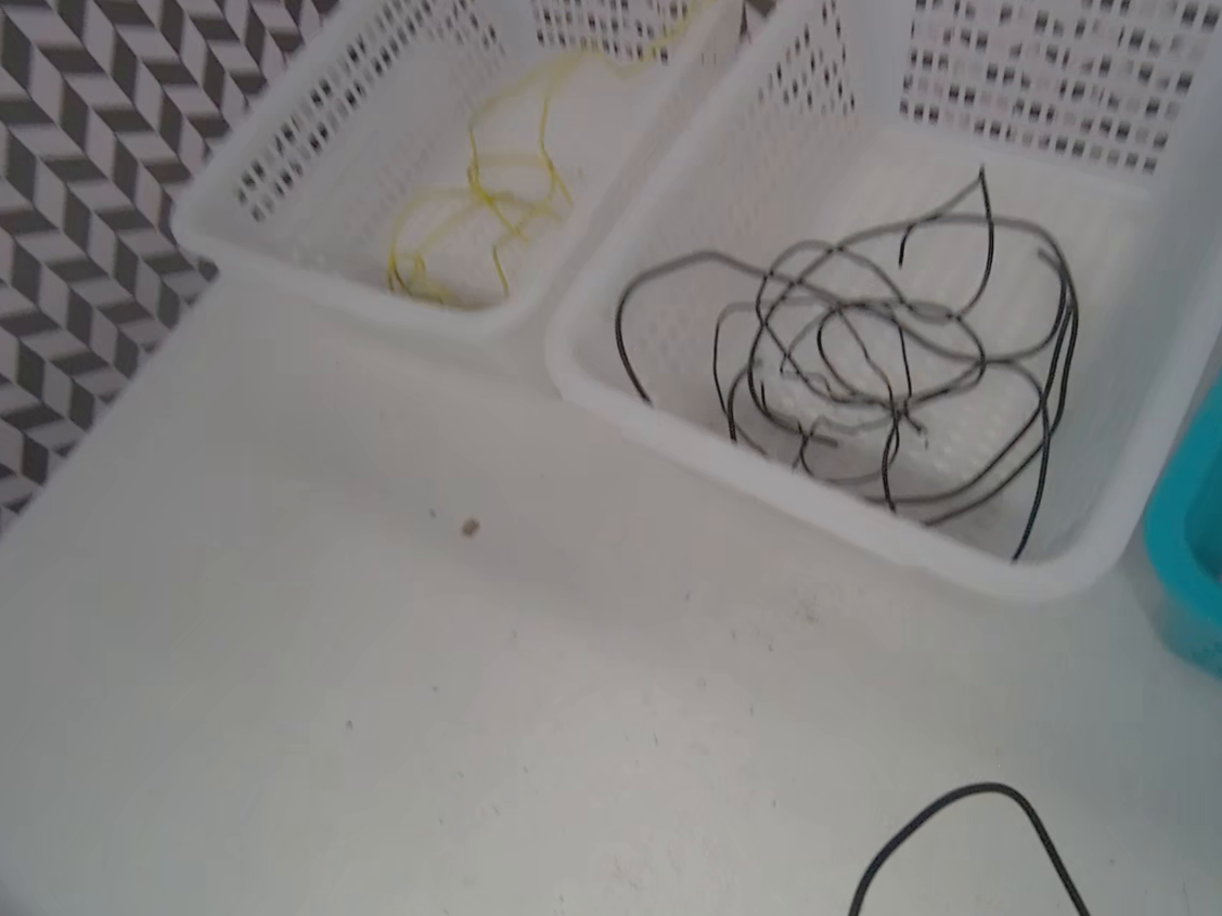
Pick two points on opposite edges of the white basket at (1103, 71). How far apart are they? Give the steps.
Actual size ≈ 26.8 cm
Edge pixels: (703, 106), (1221, 324)
Apparent size = √((1221 - 703)² + (324 - 106)²) = 562 px
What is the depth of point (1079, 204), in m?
0.443
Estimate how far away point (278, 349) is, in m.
0.556
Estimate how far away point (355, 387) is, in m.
0.524
